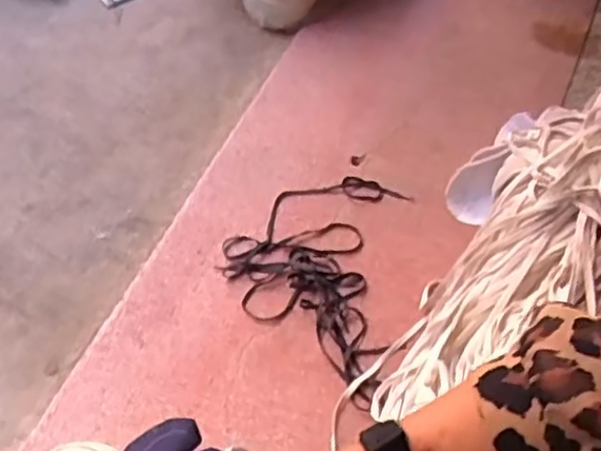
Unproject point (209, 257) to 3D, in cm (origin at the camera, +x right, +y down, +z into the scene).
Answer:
(-13.7, 4.9, 103.4)

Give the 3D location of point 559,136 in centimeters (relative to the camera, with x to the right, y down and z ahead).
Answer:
(32.2, -11.1, 88.4)

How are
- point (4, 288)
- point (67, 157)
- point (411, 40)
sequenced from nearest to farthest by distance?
point (4, 288) → point (67, 157) → point (411, 40)

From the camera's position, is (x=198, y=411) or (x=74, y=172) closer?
(x=198, y=411)

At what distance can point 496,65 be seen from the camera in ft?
4.450

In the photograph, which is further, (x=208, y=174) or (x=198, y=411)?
(x=208, y=174)

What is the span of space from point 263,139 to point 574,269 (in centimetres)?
61.6

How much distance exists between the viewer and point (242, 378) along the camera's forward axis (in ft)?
3.084

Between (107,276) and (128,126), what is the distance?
0.346m

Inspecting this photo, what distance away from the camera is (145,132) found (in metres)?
1.244

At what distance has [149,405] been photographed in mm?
917

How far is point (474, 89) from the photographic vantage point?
4.330 feet

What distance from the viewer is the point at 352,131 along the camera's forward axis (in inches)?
48.29

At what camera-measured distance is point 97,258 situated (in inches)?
41.30

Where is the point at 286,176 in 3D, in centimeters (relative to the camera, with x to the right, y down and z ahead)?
(-2.3, -8.2, 115.5)

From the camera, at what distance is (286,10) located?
1368 millimetres

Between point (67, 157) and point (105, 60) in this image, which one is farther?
point (105, 60)

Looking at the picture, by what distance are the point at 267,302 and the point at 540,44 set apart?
80.3 cm

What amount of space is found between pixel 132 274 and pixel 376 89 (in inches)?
23.24

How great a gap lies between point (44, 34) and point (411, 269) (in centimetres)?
84.5

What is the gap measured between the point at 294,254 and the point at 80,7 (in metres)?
0.769

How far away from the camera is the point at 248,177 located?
1.147 m

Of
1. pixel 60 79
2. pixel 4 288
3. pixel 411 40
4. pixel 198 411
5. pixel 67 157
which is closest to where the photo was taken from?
pixel 198 411
